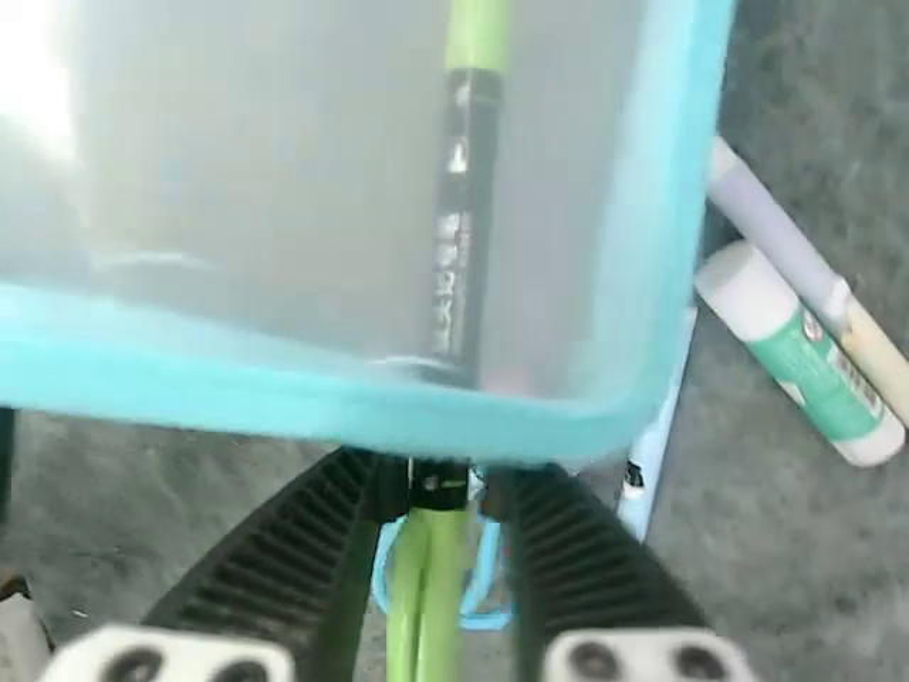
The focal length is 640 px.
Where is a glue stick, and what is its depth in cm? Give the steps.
Position in the image: (797, 355)
Endpoints: (775, 379), (827, 335)
Size in pixels = √((827 - 775)² + (379 - 335)²) = 68 px
True size ≈ 2.0 cm
Depth = focal length × true size / size in pixels = 640 × 2.0 / 68 = 18.8 cm
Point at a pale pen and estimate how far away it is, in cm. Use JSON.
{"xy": [767, 213], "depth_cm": 18.3}
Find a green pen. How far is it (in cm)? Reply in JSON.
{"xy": [425, 596], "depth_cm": 13.6}
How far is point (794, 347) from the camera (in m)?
0.190
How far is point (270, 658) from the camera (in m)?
0.074
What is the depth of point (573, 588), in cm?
9.1
